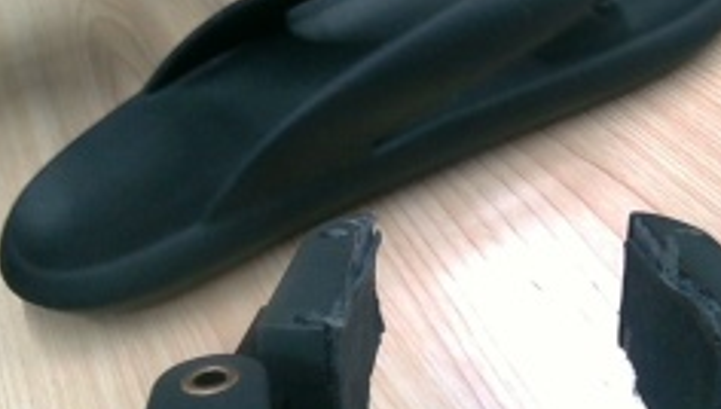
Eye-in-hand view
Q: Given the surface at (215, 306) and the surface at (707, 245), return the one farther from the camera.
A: The surface at (215, 306).
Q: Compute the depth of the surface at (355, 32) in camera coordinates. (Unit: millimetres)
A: Approx. 261 mm.
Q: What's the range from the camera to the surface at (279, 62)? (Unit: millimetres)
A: Approx. 262 mm.
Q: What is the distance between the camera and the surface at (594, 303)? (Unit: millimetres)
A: Approx. 187 mm.
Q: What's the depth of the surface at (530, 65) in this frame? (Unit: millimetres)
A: Approx. 222 mm.
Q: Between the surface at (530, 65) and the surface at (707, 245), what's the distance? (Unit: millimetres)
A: Approx. 148 mm.
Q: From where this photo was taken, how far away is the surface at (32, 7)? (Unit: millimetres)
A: Approx. 400 mm.
